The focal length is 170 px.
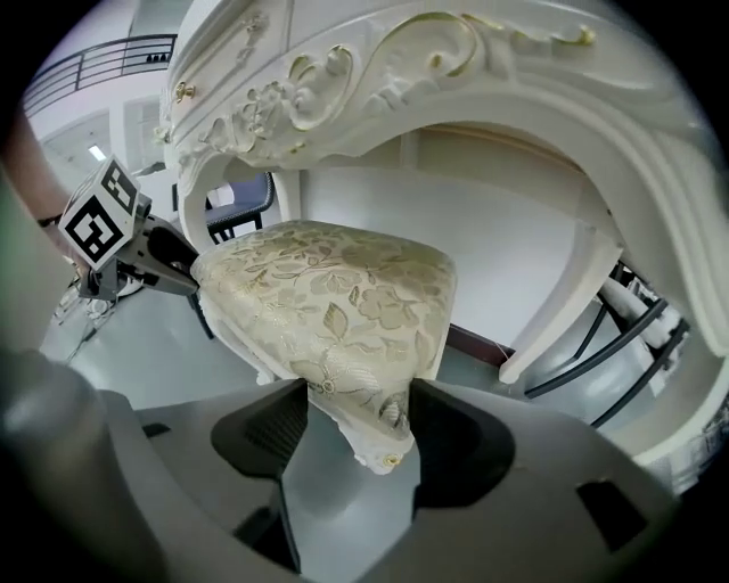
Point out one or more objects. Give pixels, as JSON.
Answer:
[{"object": "stool", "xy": [330, 296]}]

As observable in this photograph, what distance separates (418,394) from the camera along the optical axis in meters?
0.090

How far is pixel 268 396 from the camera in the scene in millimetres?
73

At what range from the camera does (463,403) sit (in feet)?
0.213

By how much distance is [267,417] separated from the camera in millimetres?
62

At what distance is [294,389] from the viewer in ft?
0.295

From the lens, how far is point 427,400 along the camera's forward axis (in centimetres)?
8.2
